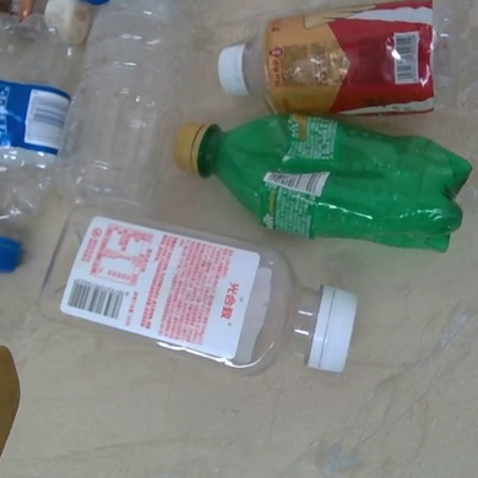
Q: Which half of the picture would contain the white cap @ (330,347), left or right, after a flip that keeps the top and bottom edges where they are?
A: left
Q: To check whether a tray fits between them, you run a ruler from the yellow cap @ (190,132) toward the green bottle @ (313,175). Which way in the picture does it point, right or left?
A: right
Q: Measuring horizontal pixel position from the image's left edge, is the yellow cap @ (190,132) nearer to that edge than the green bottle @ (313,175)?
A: yes
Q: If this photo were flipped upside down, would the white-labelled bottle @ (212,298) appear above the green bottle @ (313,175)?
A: yes
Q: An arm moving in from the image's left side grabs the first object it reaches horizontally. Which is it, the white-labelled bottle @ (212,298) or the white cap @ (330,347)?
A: the white-labelled bottle
